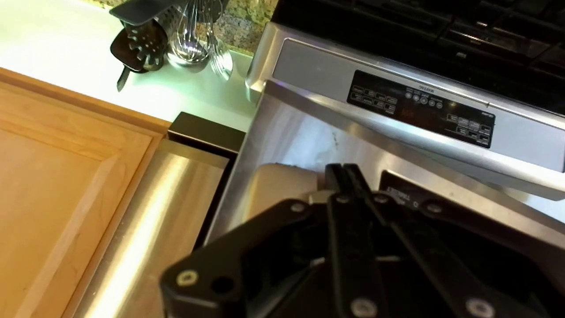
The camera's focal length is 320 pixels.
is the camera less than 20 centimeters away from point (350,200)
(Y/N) Y
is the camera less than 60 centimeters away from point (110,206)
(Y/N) Y
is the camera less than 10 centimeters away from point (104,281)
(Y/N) N
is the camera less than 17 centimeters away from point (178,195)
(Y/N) N
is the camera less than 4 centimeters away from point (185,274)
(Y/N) N
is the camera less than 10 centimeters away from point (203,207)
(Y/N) N
